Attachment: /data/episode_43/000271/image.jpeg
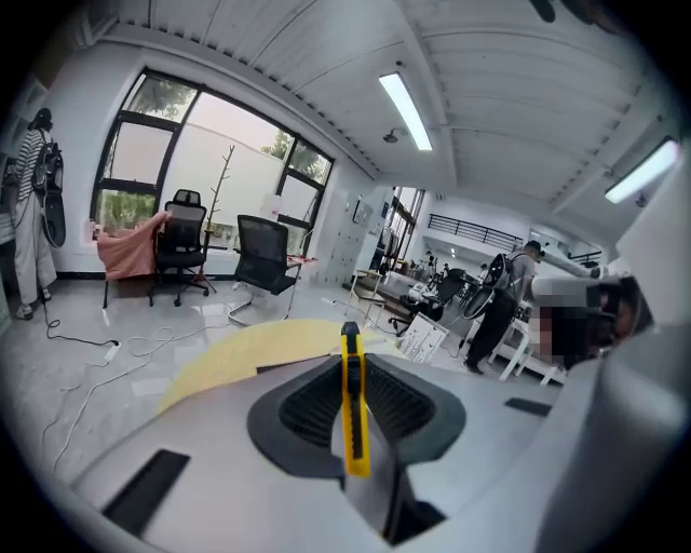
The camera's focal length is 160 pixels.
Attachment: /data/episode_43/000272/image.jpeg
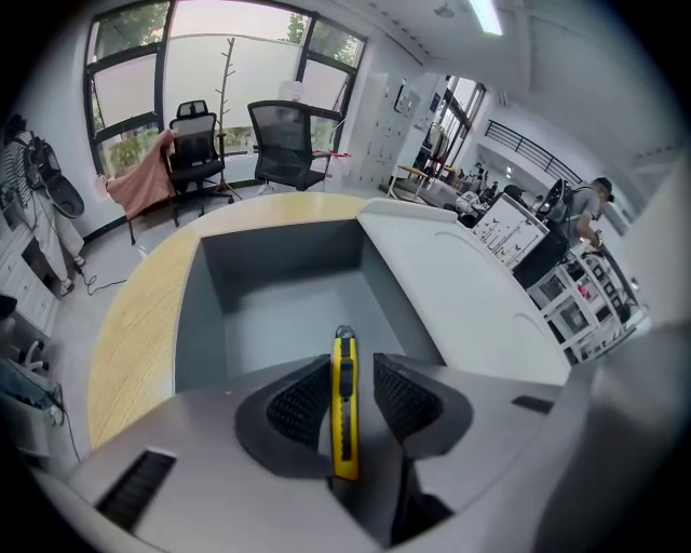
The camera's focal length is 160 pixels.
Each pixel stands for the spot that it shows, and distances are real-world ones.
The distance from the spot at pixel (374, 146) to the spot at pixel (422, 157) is 6.1 feet.
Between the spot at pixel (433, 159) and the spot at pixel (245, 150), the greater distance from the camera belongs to the spot at pixel (433, 159).
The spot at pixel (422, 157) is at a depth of 10.4 feet.
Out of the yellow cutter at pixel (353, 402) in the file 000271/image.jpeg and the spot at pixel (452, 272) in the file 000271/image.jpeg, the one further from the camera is the spot at pixel (452, 272) in the file 000271/image.jpeg.
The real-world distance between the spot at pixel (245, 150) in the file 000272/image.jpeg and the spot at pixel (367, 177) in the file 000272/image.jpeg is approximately 6.6 feet.
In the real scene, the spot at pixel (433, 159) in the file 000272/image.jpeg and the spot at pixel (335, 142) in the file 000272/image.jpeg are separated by 9.2 feet, point to point.
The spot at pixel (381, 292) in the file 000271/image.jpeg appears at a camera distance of 11.3 feet.
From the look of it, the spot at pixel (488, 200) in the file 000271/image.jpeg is 7.8 feet from the camera.
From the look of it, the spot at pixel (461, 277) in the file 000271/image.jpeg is 6.5 feet from the camera.
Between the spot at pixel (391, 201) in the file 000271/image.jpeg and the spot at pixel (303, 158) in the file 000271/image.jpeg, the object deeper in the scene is the spot at pixel (391, 201) in the file 000271/image.jpeg.
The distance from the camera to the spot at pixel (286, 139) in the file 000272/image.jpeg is 2.9 feet.
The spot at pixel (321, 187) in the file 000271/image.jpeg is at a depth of 10.3 feet.
